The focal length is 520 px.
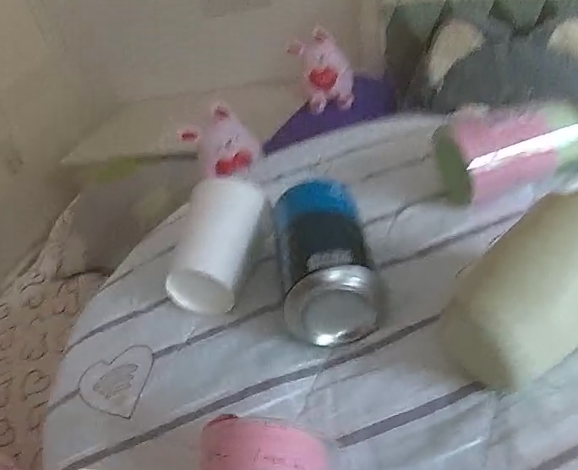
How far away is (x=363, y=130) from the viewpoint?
0.568m

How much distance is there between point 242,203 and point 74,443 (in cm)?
20.9

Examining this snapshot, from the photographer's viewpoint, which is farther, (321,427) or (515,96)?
(515,96)

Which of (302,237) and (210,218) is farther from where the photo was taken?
(210,218)

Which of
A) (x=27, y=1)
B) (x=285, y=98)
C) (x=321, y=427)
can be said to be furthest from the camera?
(x=27, y=1)

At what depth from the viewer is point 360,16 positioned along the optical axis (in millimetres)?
1150

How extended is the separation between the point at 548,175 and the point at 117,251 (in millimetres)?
1081

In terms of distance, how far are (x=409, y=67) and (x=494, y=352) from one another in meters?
0.968

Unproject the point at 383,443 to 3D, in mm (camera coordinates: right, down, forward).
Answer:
(50, 108, 255)

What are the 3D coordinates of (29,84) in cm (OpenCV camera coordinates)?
(-101.5, -64.9, 185.6)

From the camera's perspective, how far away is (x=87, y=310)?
0.433 meters

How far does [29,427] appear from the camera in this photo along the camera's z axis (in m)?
0.933

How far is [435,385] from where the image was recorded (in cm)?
27.7

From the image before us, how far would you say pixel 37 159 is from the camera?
1.927m

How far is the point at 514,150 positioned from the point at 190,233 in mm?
252

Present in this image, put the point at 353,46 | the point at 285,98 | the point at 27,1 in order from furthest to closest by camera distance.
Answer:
1. the point at 27,1
2. the point at 285,98
3. the point at 353,46

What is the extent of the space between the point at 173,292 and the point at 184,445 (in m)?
0.123

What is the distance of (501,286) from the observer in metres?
0.245

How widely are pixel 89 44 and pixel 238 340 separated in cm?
183.8

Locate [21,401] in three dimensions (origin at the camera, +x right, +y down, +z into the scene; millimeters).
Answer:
(-597, 343, 1006)

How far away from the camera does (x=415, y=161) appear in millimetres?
485

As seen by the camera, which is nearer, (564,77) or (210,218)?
(210,218)

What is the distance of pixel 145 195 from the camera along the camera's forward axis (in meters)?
1.252
